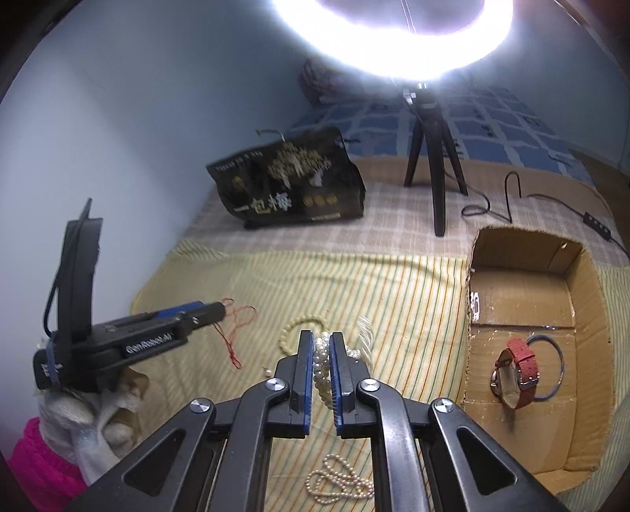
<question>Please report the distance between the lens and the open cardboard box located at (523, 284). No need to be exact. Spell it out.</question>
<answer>two hundred nine millimetres</answer>
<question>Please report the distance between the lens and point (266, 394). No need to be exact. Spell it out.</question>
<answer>sixty-eight millimetres</answer>
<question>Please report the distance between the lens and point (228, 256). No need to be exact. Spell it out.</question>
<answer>three hundred ninety-three millimetres</answer>
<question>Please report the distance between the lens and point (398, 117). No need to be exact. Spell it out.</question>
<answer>six hundred eleven millimetres</answer>
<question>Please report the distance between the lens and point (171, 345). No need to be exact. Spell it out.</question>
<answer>one hundred thirty-four millimetres</answer>
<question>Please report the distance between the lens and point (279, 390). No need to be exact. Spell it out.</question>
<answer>seventy millimetres</answer>
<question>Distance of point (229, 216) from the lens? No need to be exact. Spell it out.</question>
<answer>four hundred ninety-three millimetres</answer>
